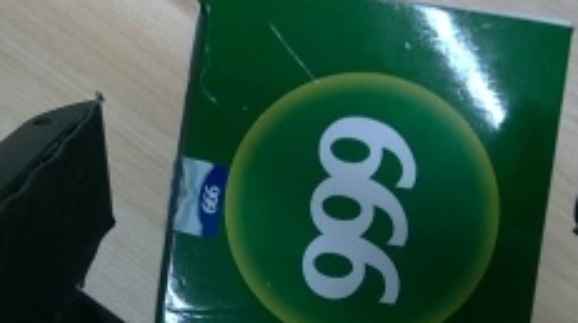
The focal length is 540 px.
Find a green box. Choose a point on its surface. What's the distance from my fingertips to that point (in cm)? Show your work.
Where the fingertips would meet: at (337, 131), depth ~ 11.2 cm
Green box: at (364, 171), depth ~ 10.4 cm
Forward = object depth - fingertip depth = 10.4 - 11.2 = -0.8 cm
Right of the fingertips ~ 0.5 cm
Down from the fingertips ~ 0.7 cm
Straight-line distance = sqrt(forward**2 + right**2 + down**2) = sqrt((-0.8)**2 + 0.5**2 + 0.7**2) = 1.2 cm
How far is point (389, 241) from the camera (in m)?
0.104
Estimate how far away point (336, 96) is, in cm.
10.5
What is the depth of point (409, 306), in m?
0.103
